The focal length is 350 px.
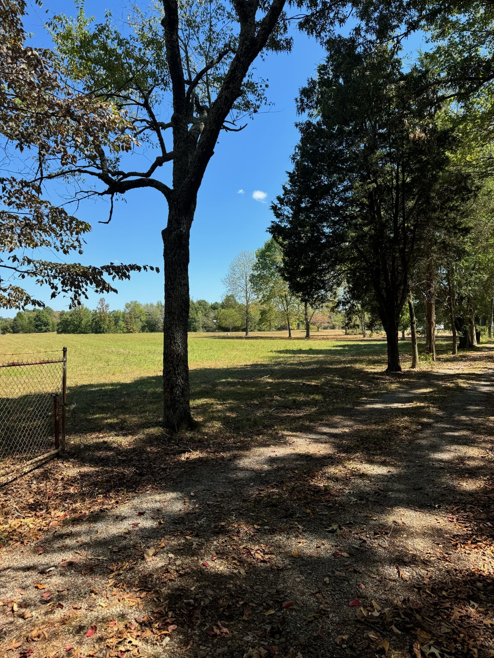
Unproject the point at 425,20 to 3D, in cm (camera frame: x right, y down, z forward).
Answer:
(388, -673, 755)

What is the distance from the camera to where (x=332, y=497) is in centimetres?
407

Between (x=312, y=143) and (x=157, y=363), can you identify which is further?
(x=157, y=363)

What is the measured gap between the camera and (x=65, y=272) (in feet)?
15.5

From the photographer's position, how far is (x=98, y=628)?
89.3 inches

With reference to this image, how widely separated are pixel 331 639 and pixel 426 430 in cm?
541

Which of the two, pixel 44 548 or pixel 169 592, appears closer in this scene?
pixel 169 592

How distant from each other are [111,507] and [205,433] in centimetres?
275

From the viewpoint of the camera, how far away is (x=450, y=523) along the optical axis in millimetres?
3457

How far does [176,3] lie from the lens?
6.31 meters

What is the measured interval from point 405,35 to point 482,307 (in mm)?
20630

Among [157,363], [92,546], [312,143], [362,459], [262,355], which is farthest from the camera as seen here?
[262,355]

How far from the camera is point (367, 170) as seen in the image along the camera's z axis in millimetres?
12125

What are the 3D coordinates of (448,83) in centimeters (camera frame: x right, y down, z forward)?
(466, -568, 800)

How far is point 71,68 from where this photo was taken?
7.34 metres

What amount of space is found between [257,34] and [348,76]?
334 cm

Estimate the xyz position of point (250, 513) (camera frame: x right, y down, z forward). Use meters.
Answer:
(0.04, 2.01, 3.77)

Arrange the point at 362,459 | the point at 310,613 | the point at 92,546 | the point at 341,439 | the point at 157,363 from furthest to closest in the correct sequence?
the point at 157,363
the point at 341,439
the point at 362,459
the point at 92,546
the point at 310,613

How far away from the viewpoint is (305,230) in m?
13.6

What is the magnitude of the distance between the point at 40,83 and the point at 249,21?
396cm

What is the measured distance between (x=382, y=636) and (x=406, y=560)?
891 mm

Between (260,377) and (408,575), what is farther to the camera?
(260,377)

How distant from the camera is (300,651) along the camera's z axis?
6.83 ft
